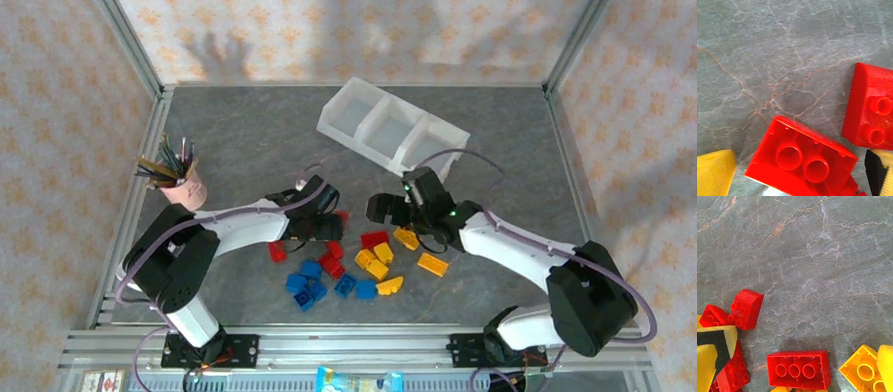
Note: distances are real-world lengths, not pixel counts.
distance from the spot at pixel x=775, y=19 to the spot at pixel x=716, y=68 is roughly four centimetres
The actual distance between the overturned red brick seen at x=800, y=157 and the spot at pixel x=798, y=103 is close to three centimetres.
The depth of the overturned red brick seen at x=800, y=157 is eight centimetres.
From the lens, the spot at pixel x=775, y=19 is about nine centimetres away.
